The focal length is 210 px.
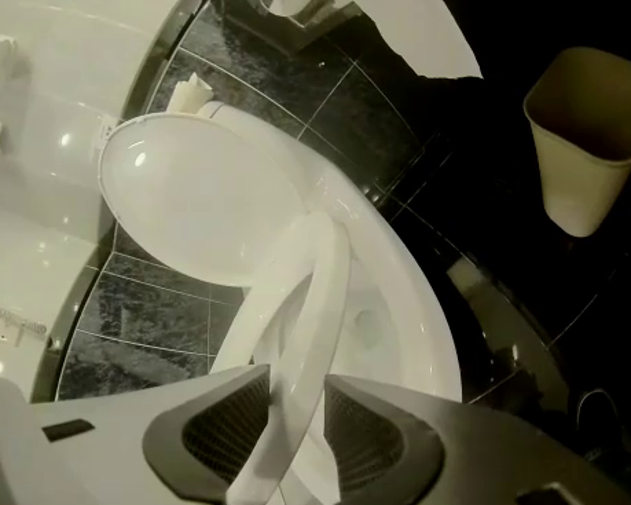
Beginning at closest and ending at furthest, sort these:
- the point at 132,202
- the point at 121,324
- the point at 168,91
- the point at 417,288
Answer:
the point at 417,288
the point at 132,202
the point at 168,91
the point at 121,324

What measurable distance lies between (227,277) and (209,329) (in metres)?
0.310

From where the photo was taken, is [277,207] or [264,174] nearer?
[264,174]

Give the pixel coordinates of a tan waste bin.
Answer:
[589,130]

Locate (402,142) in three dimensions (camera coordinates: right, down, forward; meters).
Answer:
(0.316, -0.400, 0.691)

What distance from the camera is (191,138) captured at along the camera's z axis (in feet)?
1.034

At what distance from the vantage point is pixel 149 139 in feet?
0.976

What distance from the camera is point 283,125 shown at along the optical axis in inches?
21.53

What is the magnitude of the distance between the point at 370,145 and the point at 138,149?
25.97 inches

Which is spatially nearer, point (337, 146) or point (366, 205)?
point (366, 205)

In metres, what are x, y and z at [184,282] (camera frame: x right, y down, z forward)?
(-0.513, 0.114, 0.719)

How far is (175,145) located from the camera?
0.316 metres

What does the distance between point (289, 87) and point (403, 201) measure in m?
0.539

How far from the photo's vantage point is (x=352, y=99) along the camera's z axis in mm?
554

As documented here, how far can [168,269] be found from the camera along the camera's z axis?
70.5 centimetres

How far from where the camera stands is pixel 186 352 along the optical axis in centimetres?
52.8

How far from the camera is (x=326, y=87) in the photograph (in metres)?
0.512

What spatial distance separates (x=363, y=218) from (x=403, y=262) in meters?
0.104
